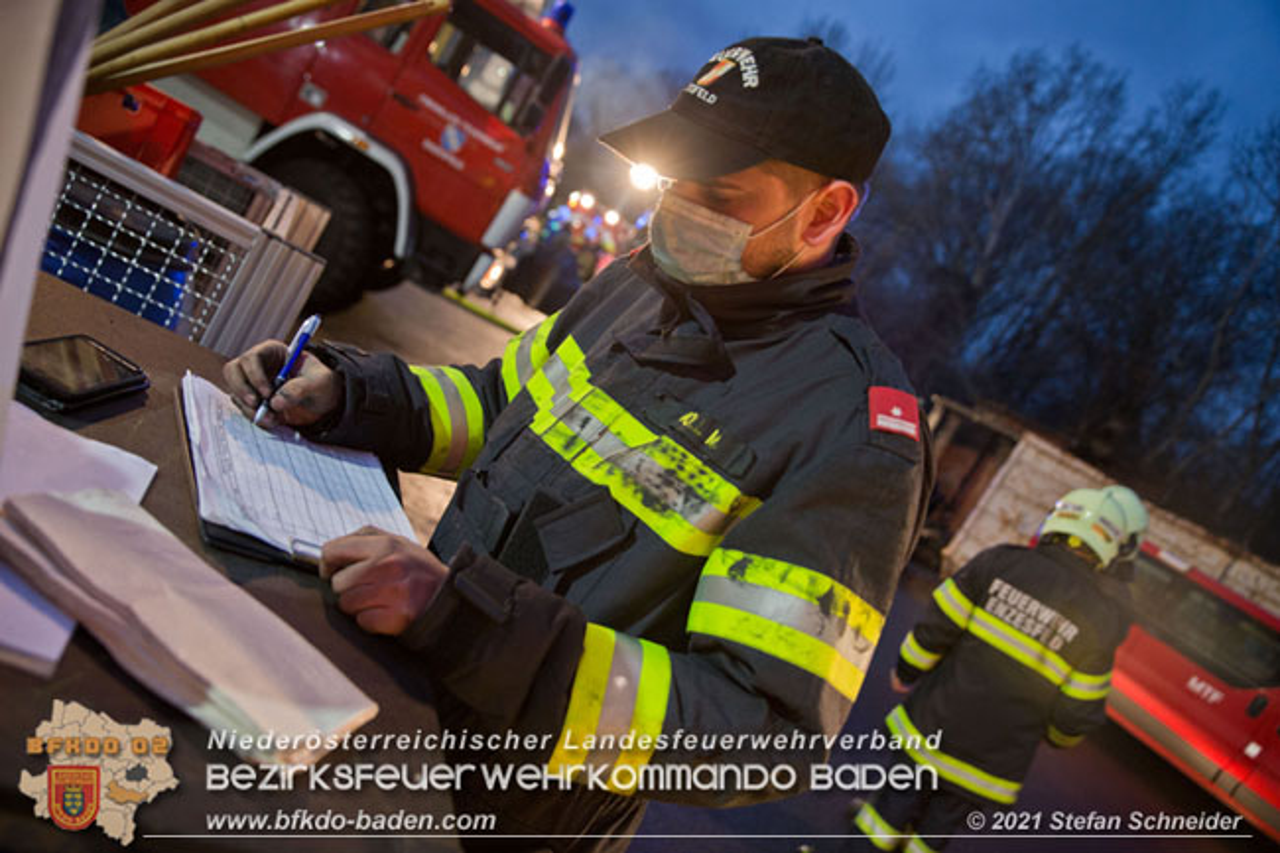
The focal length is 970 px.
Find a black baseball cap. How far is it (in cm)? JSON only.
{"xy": [765, 115], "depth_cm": 96.3}
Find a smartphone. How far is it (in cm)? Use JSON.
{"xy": [75, 373], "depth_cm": 82.6}
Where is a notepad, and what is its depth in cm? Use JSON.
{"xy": [278, 483], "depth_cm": 86.7}
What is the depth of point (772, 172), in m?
0.999
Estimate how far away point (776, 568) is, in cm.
81.3
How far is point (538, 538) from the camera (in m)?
0.958
